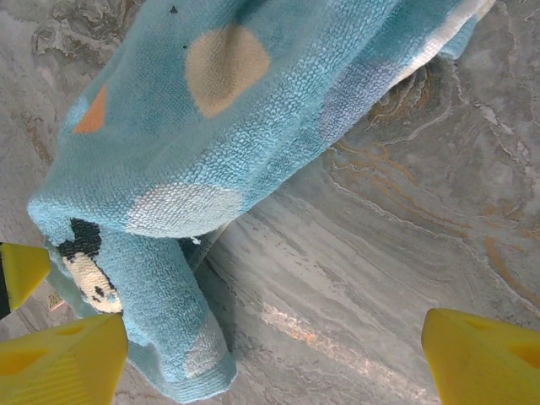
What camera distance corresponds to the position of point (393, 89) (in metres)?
0.14

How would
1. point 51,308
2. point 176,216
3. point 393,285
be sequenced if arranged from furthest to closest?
point 51,308
point 393,285
point 176,216

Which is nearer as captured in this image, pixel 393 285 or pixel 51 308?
pixel 393 285

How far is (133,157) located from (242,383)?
126 millimetres

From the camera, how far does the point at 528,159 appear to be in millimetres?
121

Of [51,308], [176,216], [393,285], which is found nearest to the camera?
[176,216]

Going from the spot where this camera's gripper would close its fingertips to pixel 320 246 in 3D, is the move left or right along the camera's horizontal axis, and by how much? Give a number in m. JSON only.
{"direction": "right", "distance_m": 0.022}

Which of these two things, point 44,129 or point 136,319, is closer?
point 136,319

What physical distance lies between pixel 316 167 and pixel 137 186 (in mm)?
80

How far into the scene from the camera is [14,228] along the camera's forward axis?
0.25 meters

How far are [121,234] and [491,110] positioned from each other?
15.3 centimetres

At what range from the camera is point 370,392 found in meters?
0.14

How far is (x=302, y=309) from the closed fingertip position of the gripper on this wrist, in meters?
0.07

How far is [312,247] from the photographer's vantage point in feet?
0.51

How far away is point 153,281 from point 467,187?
133 millimetres

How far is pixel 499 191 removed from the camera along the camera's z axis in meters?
0.12

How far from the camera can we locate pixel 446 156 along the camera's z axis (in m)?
0.13

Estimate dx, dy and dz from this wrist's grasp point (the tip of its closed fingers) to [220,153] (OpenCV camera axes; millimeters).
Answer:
(-18, -52, 16)

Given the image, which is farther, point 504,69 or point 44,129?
point 44,129

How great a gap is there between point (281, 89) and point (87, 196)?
2.99 inches

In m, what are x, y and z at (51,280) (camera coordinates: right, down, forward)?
(-0.129, 0.046, 0.192)

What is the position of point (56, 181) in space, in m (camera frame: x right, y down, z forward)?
(-0.080, -0.008, 0.122)

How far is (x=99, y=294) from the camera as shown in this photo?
0.485 ft

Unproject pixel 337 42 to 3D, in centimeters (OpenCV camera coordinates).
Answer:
(2.1, -5.0, 10.1)

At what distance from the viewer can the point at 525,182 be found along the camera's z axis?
0.12 metres

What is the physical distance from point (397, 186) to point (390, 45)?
55mm

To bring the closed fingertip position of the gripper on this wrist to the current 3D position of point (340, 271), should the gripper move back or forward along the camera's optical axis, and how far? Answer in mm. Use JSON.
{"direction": "forward", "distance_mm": 56}
